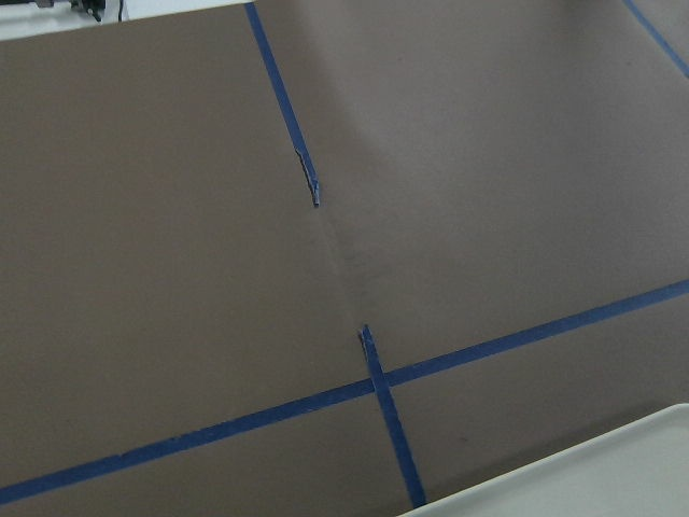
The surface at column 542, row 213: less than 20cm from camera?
no
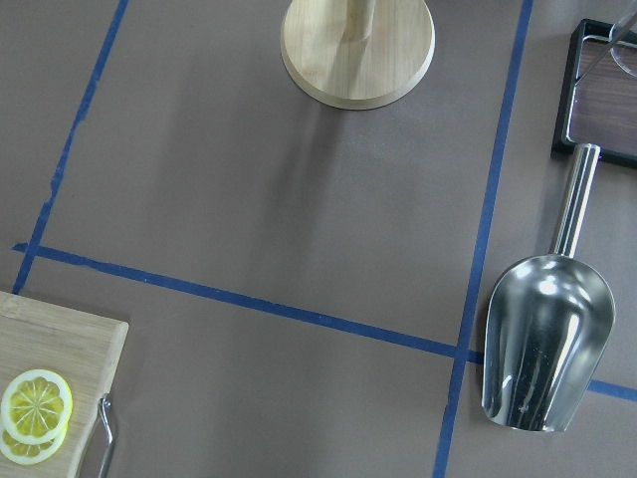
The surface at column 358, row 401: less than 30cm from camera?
no
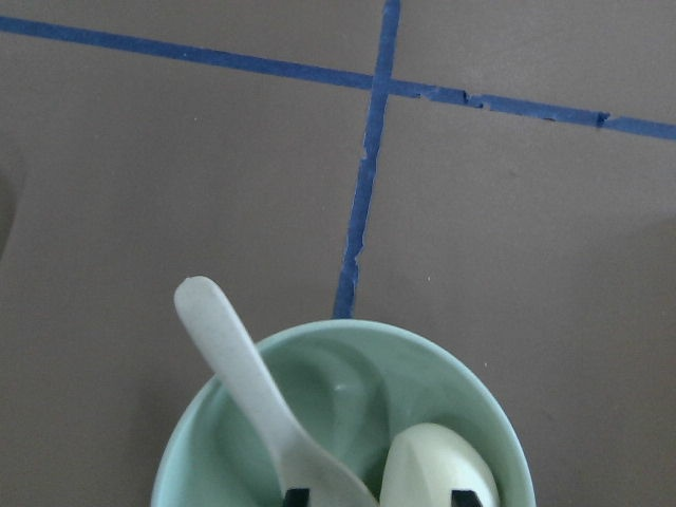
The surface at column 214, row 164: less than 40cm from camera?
yes
